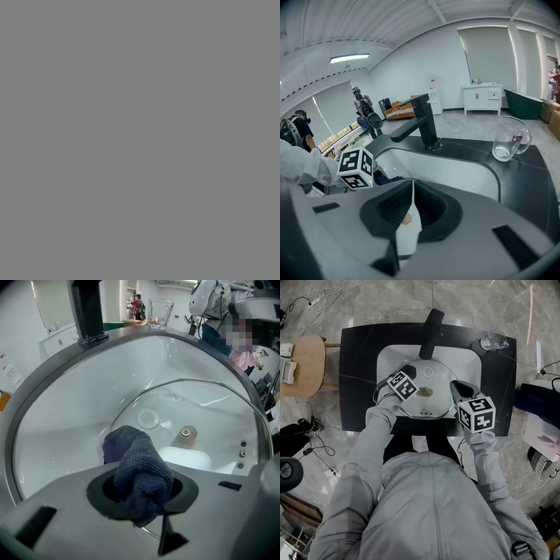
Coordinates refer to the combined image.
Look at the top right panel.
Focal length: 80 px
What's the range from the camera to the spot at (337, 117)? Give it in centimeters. Around 241.5 cm.
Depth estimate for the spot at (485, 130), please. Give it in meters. Maybe 1.442 m.
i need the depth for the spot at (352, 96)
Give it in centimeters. Around 276.5 cm.
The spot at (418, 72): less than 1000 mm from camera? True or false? false
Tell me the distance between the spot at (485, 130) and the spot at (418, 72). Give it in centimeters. The distance is about 265.4 cm.
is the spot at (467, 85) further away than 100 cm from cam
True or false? true
